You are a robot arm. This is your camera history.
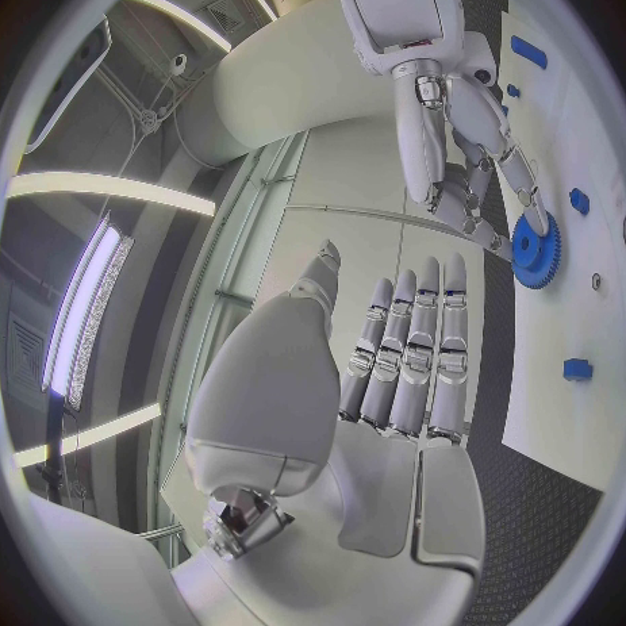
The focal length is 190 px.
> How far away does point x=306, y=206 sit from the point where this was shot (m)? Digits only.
1.25
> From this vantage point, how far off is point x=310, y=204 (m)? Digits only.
1.23
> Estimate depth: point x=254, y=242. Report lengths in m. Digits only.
1.96
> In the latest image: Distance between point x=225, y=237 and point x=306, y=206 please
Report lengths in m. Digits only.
1.13
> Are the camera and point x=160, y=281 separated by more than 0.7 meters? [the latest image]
Yep.
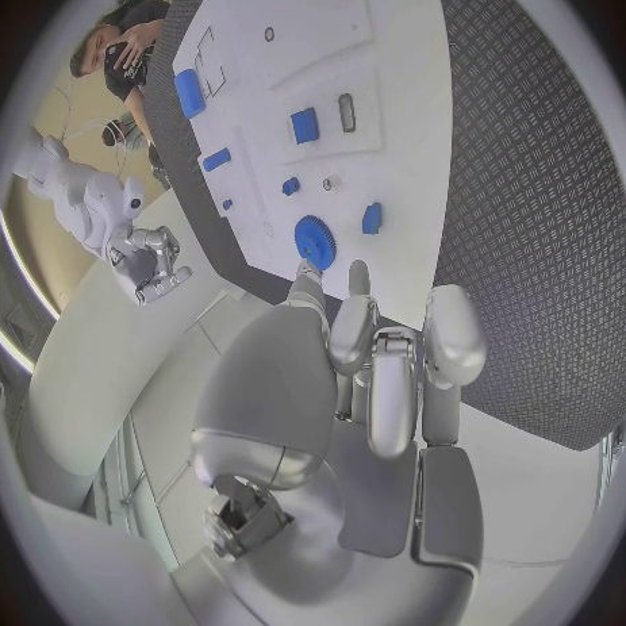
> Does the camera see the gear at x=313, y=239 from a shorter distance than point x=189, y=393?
Yep.
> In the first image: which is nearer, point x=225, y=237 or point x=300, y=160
point x=300, y=160
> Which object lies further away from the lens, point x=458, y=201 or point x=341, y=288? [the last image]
point x=341, y=288
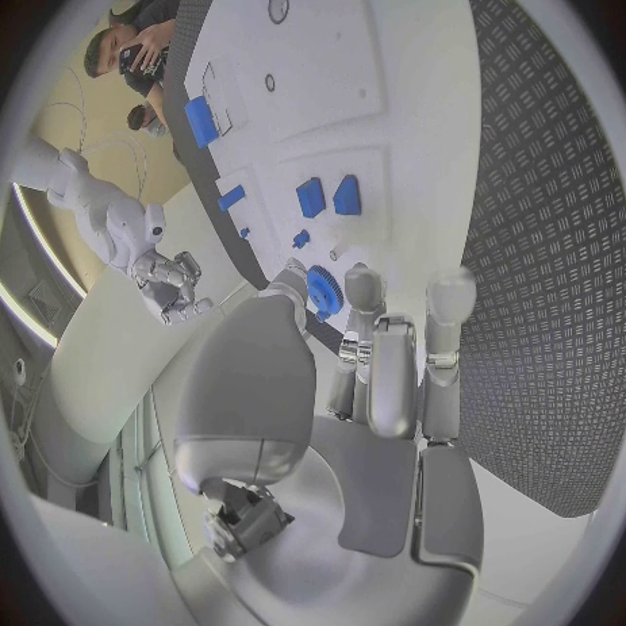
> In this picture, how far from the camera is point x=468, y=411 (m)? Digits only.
0.16
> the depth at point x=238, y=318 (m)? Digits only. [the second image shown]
1.38
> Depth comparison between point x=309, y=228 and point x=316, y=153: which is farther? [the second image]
point x=309, y=228
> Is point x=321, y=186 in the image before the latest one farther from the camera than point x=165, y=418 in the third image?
Nope.
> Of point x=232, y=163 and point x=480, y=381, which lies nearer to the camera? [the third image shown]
point x=480, y=381
